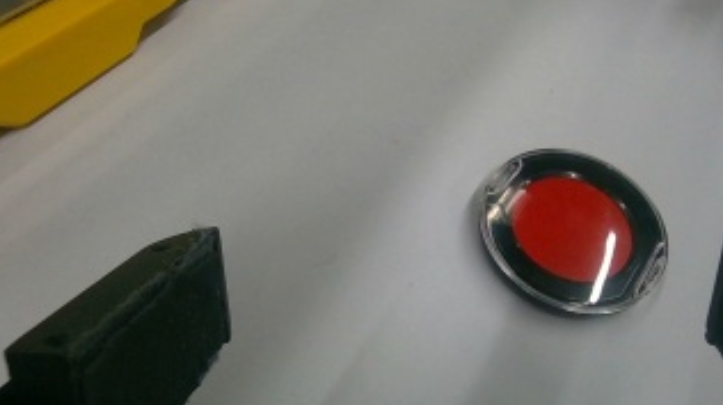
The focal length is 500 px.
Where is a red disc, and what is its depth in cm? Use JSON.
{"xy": [573, 229], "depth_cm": 16.6}
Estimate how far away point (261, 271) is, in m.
0.154
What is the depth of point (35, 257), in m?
0.147
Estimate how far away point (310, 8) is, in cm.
23.5
